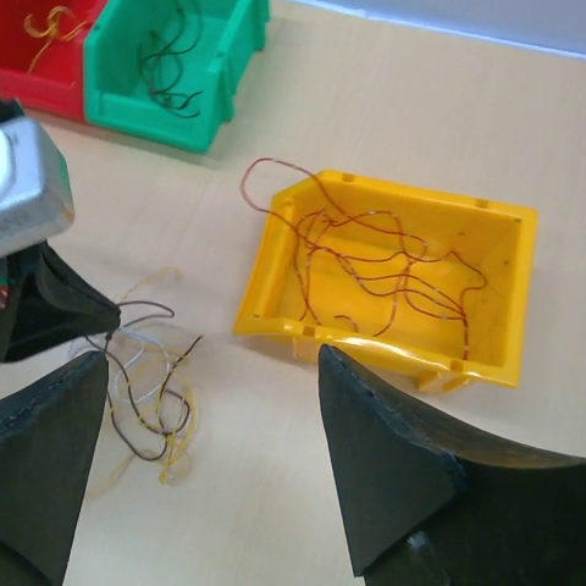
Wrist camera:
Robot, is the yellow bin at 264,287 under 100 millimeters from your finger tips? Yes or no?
no
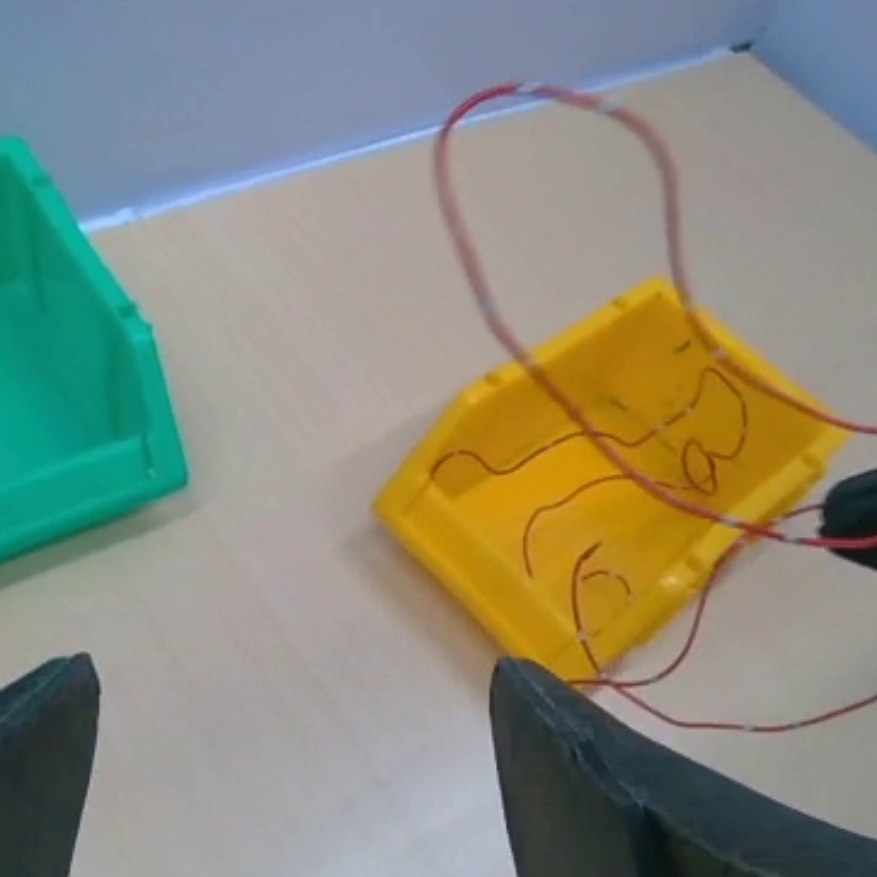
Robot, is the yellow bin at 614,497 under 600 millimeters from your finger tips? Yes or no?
yes
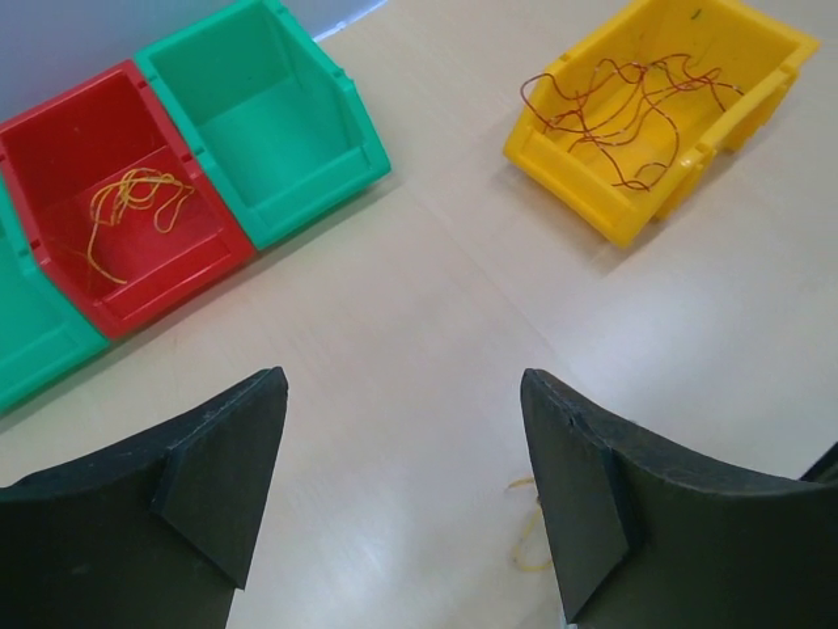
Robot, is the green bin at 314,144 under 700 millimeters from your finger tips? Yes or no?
yes
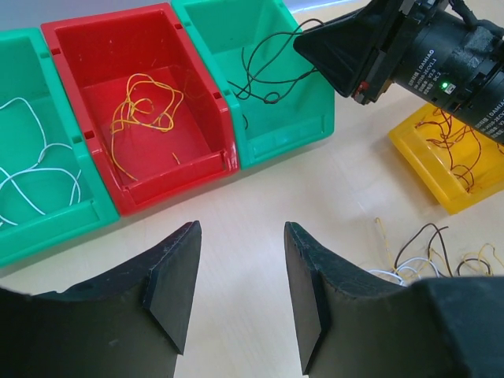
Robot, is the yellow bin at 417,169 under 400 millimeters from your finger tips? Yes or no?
yes
